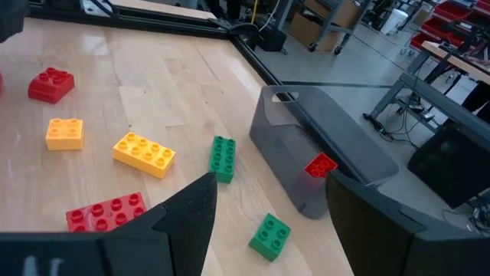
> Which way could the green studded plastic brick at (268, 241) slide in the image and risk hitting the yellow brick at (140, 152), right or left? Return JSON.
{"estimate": "left"}
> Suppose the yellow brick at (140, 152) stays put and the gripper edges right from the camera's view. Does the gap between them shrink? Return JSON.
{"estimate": "no"}
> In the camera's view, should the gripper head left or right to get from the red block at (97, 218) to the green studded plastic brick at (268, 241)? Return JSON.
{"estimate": "right"}
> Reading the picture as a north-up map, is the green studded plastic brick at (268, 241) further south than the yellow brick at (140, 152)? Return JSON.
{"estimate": "yes"}
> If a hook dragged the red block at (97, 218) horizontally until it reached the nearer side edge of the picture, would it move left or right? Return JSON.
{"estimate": "left"}
